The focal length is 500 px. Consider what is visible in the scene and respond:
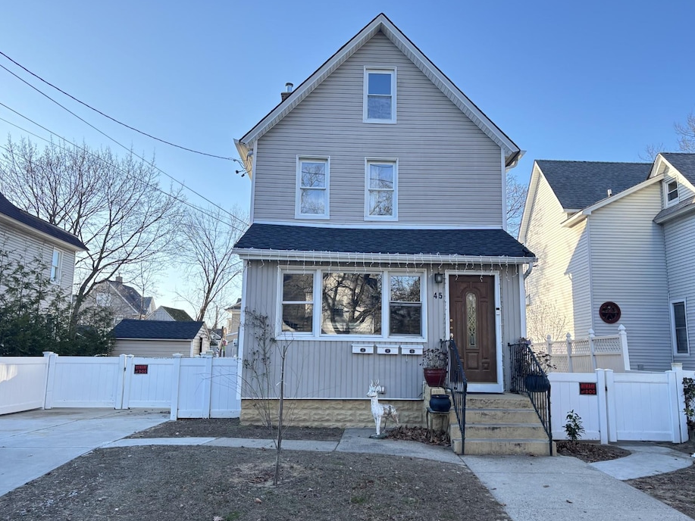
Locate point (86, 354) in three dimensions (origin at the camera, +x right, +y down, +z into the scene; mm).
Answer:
(-8445, 3034, 16413)

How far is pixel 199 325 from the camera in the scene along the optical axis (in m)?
27.3

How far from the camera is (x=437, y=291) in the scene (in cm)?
1017

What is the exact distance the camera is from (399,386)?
9809mm

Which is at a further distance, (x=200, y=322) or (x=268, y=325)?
(x=200, y=322)

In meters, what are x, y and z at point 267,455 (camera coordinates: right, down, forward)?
(-1.08, 2.64, 6.76)

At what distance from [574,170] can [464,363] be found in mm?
13048

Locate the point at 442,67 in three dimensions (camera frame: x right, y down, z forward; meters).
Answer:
(2.28, -4.59, 11.81)

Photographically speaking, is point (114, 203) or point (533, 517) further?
point (114, 203)

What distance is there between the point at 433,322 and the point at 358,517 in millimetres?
5814

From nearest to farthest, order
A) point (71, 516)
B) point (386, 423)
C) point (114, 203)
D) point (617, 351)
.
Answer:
point (71, 516) → point (386, 423) → point (617, 351) → point (114, 203)

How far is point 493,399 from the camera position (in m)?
8.83

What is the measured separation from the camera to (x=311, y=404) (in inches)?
387

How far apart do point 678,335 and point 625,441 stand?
8.09 meters

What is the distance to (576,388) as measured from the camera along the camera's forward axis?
29.5 ft

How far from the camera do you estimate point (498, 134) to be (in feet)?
36.9

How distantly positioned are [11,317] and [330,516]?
40.3 feet

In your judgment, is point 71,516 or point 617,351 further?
point 617,351

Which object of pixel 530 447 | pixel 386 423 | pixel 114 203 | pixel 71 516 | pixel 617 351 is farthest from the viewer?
pixel 114 203

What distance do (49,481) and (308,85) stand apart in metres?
9.05

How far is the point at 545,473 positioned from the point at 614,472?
3.34 ft

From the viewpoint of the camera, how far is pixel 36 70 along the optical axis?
12149 millimetres

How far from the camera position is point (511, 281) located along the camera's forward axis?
33.4ft
